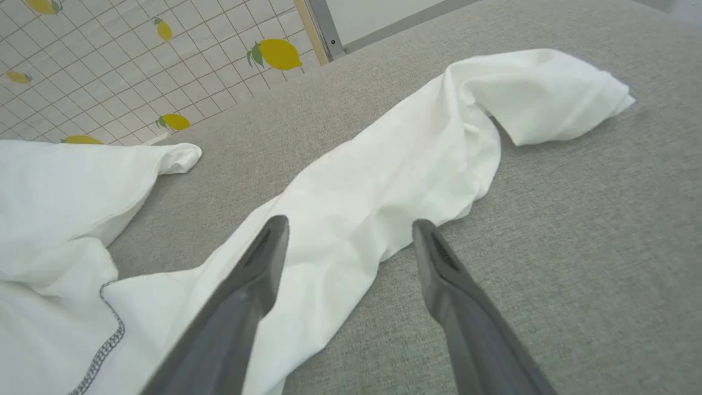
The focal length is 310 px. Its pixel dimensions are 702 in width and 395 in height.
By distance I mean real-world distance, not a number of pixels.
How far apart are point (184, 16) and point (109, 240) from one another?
614mm

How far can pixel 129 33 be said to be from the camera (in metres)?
0.643

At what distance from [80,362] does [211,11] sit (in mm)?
707

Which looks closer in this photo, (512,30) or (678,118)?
(678,118)

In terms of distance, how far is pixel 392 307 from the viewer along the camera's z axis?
14.8cm

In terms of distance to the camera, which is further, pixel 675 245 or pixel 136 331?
pixel 136 331

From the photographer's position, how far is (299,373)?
5.54 inches

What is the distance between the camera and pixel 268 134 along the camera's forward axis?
26.0 centimetres

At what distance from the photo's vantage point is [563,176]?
16.6 centimetres

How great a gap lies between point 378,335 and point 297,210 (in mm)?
74

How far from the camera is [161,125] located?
0.811 m

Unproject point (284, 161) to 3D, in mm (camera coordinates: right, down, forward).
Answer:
(-49, -26, 227)

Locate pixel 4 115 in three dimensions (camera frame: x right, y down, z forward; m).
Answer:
(-0.854, -0.204, 0.695)

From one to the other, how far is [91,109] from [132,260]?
77.7 cm

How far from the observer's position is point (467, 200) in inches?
6.11

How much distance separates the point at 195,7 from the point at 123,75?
24.4cm

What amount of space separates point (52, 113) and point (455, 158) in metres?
0.997

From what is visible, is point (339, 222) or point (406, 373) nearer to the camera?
point (406, 373)

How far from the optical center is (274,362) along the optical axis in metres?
0.132

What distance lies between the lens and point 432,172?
0.150 m

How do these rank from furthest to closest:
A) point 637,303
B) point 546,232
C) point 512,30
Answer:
point 512,30
point 546,232
point 637,303

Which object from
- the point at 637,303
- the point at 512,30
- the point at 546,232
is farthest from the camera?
the point at 512,30

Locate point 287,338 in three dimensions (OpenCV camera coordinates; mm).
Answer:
(-28, 63, 138)
